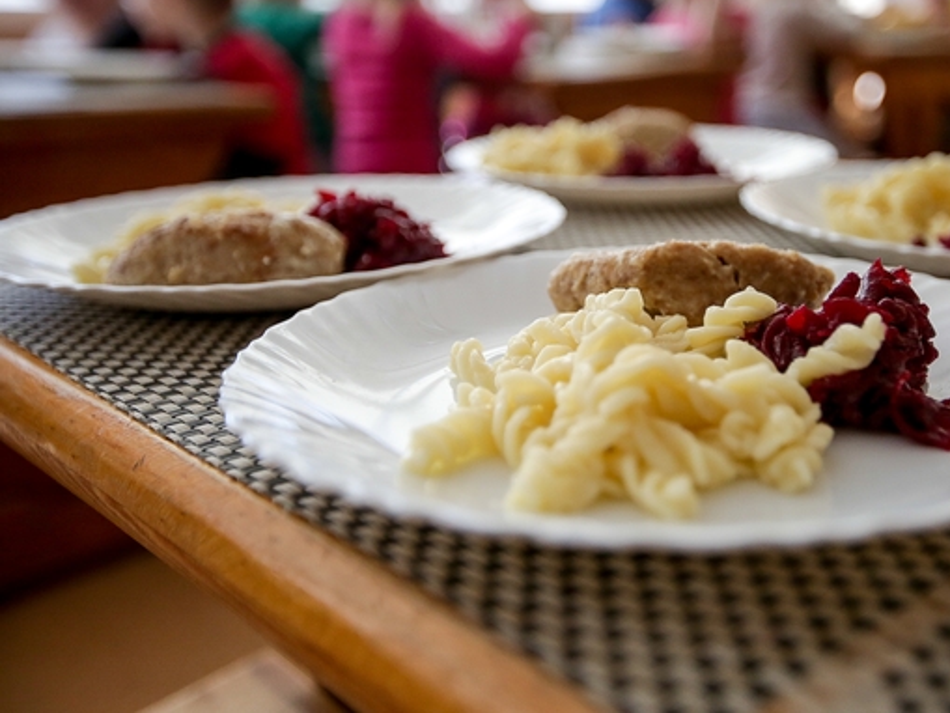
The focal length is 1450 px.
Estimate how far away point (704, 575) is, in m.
0.322
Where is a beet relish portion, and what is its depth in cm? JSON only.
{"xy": [885, 372], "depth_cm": 37.1}
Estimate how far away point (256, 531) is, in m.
0.341
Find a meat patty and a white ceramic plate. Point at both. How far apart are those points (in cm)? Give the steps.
Meat patty: at (689, 275), depth: about 42.7 cm
White ceramic plate: at (863, 491), depth: about 34.0 cm
Difference across the image: about 6.4 cm
Depth difference = 42.7 - 34.0 = 8.7 cm
Straight-line distance = sqrt(difference across the image^2 + depth difference^2) = sqrt(6.4^2 + 8.7^2) = 10.8 cm
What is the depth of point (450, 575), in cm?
32.3
